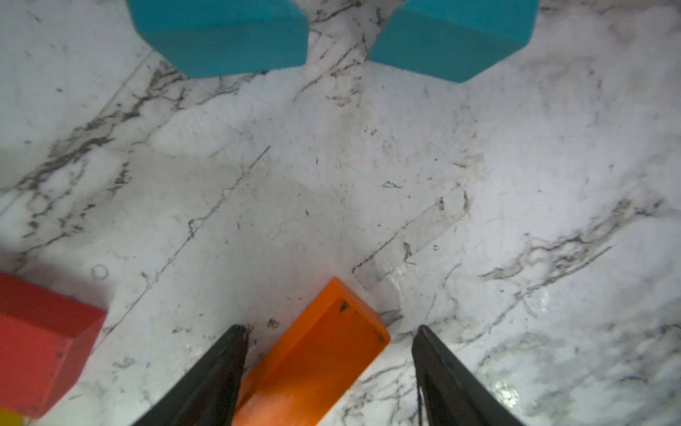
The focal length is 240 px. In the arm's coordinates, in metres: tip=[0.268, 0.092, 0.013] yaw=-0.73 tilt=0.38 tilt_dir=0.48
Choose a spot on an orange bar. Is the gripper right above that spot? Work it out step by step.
Orange bar: at (321, 354)
Where the gripper would land: (334, 343)
Error right in the picture ≈ -0.006 m
Error up in the picture ≈ 0.002 m
Picture right, in the arm's axes = (cos(yaw), sin(yaw)) = (cos(-0.73), sin(-0.73)) = (0.745, -0.667)
Picture up, in the arm's axes = (-sin(yaw), cos(yaw)) = (0.667, 0.745)
Move = error right × picture right + error up × picture up = -0.006 × (0.745, -0.667) + 0.002 × (0.667, 0.745) = (-0.003, 0.005) m
Target = tip + move = (0.268, 0.092) + (-0.003, 0.005) = (0.265, 0.097) m
Length of the move = √((-0.003)² + 0.005²) = 0.006 m
Lined up (within 0.02 m)? 0.006 < 0.02, so yes
